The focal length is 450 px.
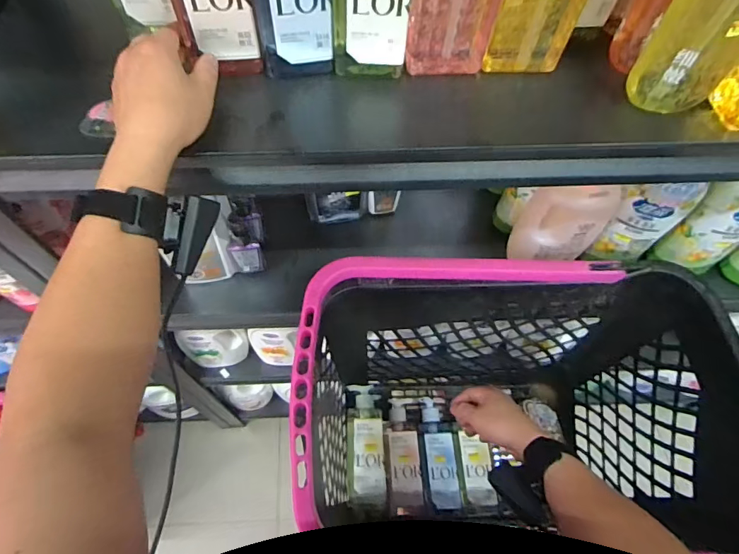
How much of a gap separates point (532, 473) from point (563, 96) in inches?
16.36

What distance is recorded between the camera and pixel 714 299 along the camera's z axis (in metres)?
0.60

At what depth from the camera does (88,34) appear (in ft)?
1.87

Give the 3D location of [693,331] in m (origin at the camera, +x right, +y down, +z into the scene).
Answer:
(0.442, 0.074, 0.634)

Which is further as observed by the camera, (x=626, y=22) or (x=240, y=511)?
(x=240, y=511)

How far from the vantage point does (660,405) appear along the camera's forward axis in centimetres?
70.0

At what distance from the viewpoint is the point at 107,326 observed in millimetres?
319

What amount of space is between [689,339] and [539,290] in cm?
21.0

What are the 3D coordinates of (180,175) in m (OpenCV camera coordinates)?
(-0.185, -0.099, 0.437)

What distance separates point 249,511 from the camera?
1.44 metres

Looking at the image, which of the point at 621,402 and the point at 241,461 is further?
the point at 241,461

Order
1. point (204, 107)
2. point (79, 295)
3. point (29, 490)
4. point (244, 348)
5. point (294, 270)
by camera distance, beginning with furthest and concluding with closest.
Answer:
point (244, 348) → point (294, 270) → point (204, 107) → point (79, 295) → point (29, 490)

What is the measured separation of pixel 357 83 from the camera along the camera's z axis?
1.533 ft

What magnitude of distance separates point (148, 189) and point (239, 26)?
175 millimetres

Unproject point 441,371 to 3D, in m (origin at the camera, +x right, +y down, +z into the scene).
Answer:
(0.147, 0.194, 0.936)

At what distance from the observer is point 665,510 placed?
68.7 centimetres

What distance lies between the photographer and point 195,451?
4.671 feet

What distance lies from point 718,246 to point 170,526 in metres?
1.52

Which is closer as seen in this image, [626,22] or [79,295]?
[79,295]

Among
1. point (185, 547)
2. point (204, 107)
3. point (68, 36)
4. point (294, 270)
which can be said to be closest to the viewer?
point (204, 107)

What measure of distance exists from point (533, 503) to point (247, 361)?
2.203 ft

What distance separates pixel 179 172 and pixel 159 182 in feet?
0.30

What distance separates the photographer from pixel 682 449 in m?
0.65
